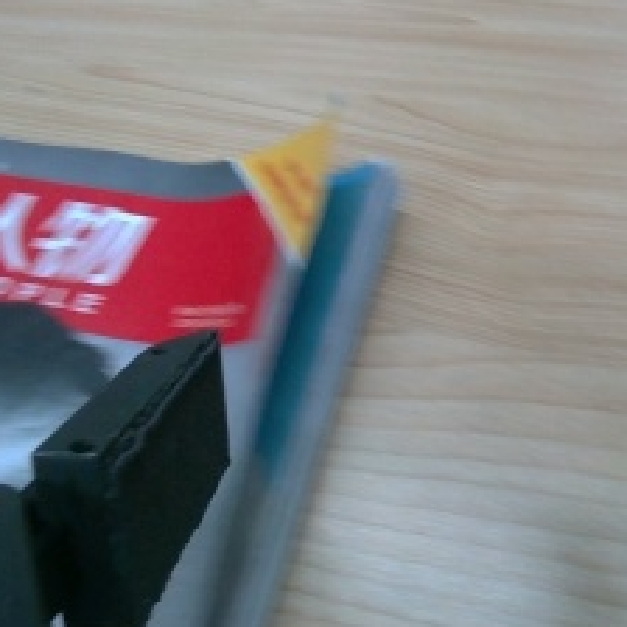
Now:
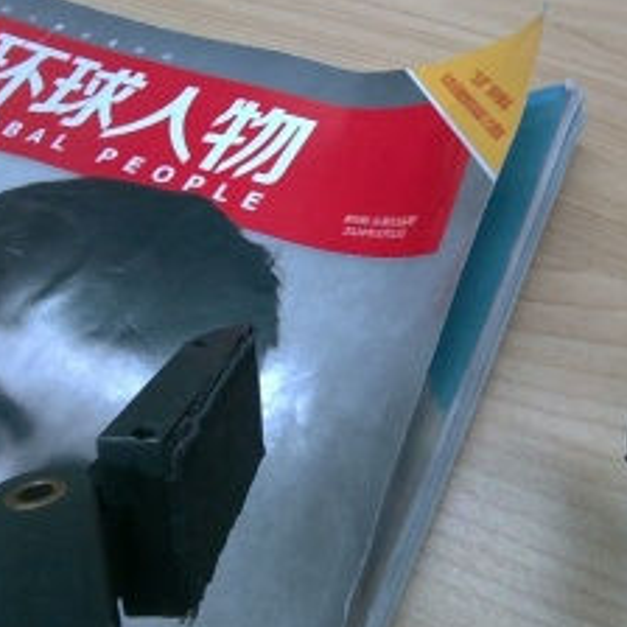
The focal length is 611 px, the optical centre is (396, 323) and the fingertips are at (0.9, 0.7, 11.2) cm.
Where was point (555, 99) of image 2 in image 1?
[360, 180]
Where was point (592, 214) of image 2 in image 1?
[414, 275]
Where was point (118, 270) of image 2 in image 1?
out of view
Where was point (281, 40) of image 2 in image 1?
[114, 138]
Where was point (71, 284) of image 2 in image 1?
out of view
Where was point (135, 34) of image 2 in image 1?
out of view
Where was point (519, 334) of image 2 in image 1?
[351, 401]
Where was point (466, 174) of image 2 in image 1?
[281, 260]
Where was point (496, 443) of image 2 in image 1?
[335, 511]
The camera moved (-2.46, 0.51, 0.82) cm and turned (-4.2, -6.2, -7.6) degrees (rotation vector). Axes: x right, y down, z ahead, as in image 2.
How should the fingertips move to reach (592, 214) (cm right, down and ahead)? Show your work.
Match in image 1: (414, 275)
Lens distortion: small
With the camera's turn undone = (414, 275) rotated by (4.2, 6.2, 7.6) degrees = (490, 236)
Shift in x = 490 - 592 = -102 px
Pixels from centre = 490 - 396 = 94 px
Depth = (focal length × move right - pixels from centre × move ahead) / shift = (611 × (-2.46) - 94 × 0.82) / (-102) = (-1503.06 - 77.08) / (-102) = -1580.14 / (-102) = 15.5 cm
Right of the camera = (x - centre x) × depth / focal length = (592 - 396) × 15.5 / 611 = 5.0 cm
Down from the camera = (y - centre y) × depth / focal length = (214 - 323) × 15.5 / 611 = -2.8 cm
Offset = (right, down, depth) - fingertips = (5.0, -2.8, 15.5) - (0.9, 0.7, 11.2) = (4.1, -3.5, 4.3) cm
Would the fingertips close on that exact spot? no
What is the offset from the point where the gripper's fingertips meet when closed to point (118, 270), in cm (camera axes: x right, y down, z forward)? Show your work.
Match in image 1: out of view, so can't triangulate
Depth ≈ 15.2 cm
Right of the camera = (x - centre x) × depth / focal length = (118 - 396) × 15.2 / 611 = -6.9 cm
Down from the camera = (y - centre y) × depth / focal length = (270 - 323) × 15.2 / 611 = -1.3 cm
Offset = (right, down, depth) - fingertips = (-6.9, -1.3, 15.2) - (0.9, 0.7, 11.2) = (-7.8, -2.0, 4.0) cm
Would the fingertips close on that exact spot? no
